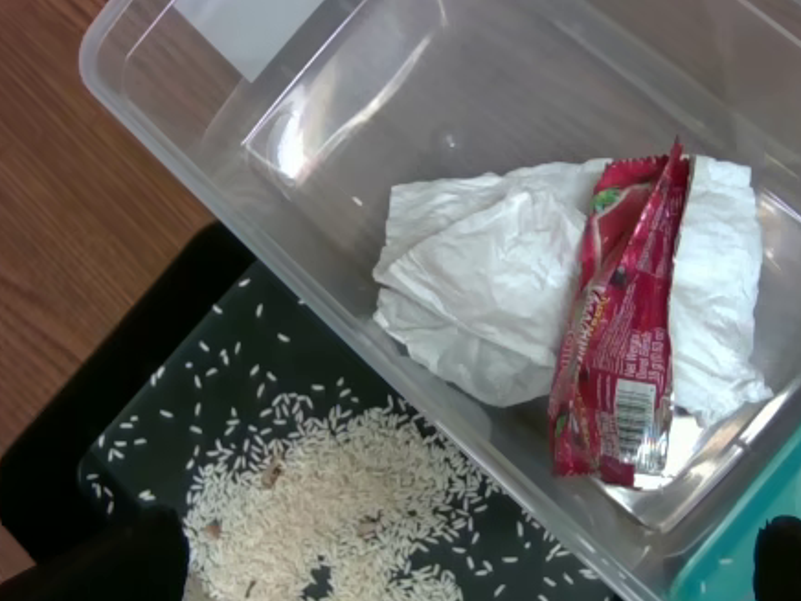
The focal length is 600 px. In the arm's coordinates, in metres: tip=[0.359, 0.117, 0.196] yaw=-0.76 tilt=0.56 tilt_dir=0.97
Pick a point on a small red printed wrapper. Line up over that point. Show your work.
Small red printed wrapper: pixel (612, 375)
Going straight down, the gripper lands at: (501, 463)
Error right in the picture ≈ 0.042 m
Error up in the picture ≈ 0.029 m
Picture right, in the arm's axes = (cos(yaw), sin(yaw)) = (cos(-0.76), sin(-0.76)) = (0.725, -0.689)
Picture up, in the arm's axes = (-sin(yaw), cos(yaw)) = (0.689, 0.725)
Move = error right * picture right + error up * picture up = 0.042 * (0.725, -0.689) + 0.029 * (0.689, 0.725) = (0.050, -0.008) m
Target = tip + move = (0.359, 0.117) + (0.050, -0.008) = (0.409, 0.109) m
Length of the move = sqrt(0.050^2 + (-0.008)^2) = 0.051 m
Lined up already (within 0.02 m)? 0.051 >= 0.02, so no
